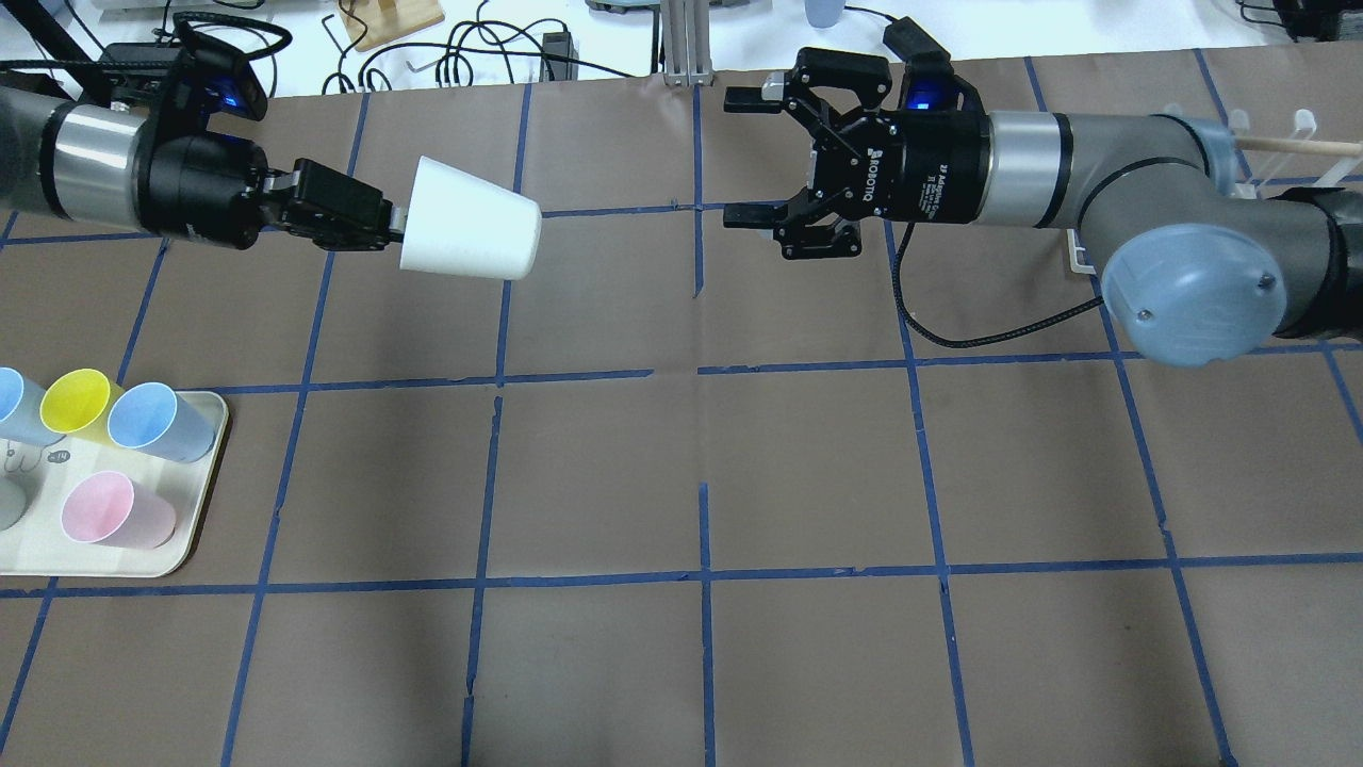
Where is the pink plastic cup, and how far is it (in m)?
(108, 508), 0.813 m
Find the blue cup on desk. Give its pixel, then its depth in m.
(822, 14), 1.187 m
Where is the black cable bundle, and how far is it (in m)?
(481, 23), 1.247 m
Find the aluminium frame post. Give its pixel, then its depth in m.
(686, 22), 0.970 m
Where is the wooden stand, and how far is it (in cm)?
(384, 20), 125.8 cm
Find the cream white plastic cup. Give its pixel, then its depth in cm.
(15, 488), 85.5 cm
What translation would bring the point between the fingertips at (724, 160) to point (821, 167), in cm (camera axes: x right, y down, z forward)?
6.5, 1.0, -1.6
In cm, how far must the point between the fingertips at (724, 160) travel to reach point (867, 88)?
10.9
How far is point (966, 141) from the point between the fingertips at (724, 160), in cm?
15.9
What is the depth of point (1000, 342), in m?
0.863
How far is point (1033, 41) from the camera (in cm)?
117.3
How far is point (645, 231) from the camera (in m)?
0.972
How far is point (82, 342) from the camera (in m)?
0.950
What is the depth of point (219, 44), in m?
0.467
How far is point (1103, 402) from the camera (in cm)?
84.0
